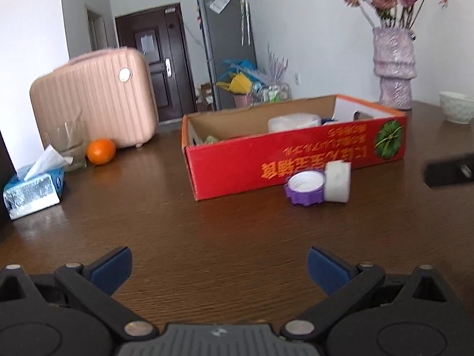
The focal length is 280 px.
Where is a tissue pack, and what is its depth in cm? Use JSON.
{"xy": [35, 188], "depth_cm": 37.8}
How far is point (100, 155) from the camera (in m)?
0.539
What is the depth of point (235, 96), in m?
2.919
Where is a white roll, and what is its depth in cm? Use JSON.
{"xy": [337, 180], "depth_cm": 26.7}
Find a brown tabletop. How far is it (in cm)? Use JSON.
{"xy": [215, 229], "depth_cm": 28.1}
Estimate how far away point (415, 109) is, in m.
0.644
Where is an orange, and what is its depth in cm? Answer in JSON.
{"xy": [100, 150], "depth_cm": 53.9}
